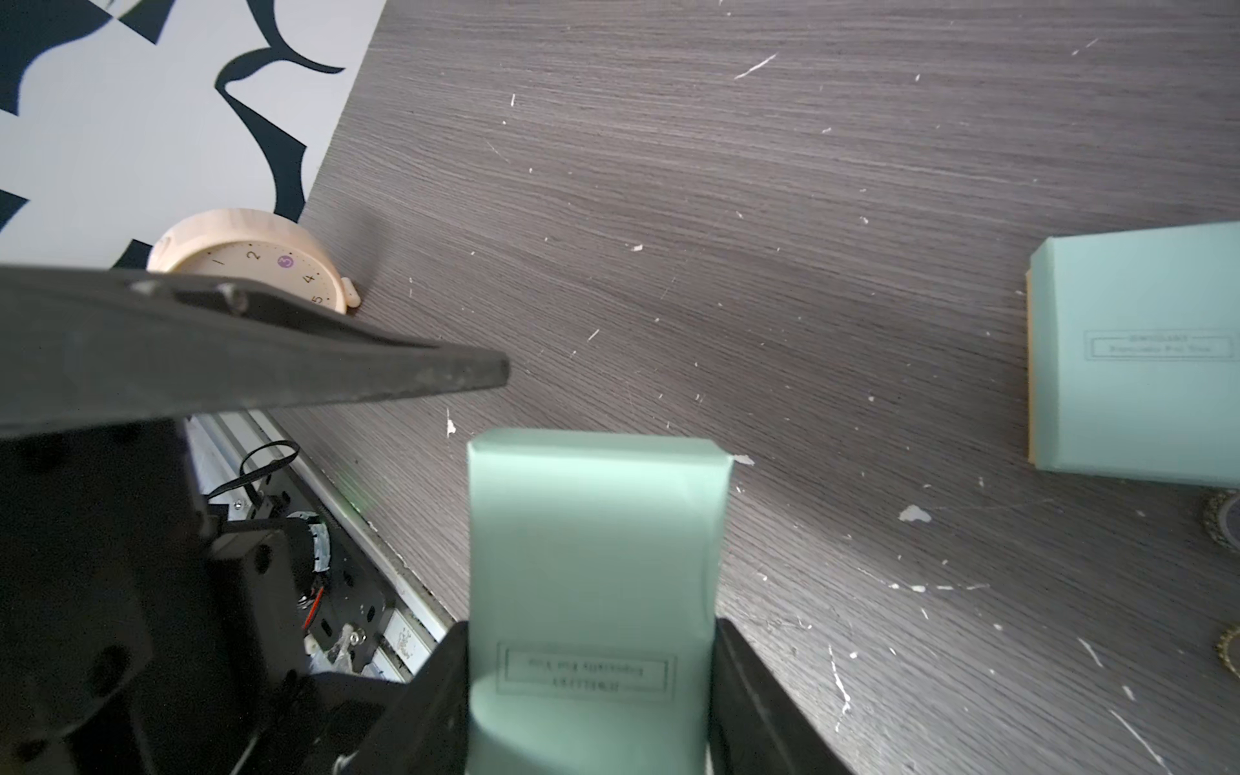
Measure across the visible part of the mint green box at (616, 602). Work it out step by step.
Actual span ≈ 4.7 cm
Endpoints: (470, 602), (714, 603)
Apparent span = sqrt((714 - 470)^2 + (603 - 602)^2) = 244 px
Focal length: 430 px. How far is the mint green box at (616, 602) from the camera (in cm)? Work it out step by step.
Distance = focal length * actual span / apparent span = 430 * 4.7 / 244 = 8.3 cm
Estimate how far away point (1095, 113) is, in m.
0.181
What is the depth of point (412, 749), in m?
0.067
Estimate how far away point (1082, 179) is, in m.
0.180
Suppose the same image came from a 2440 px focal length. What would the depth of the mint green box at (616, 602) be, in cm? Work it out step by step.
Distance = focal length * actual span / apparent span = 2440 * 4.7 / 244 = 47.0 cm
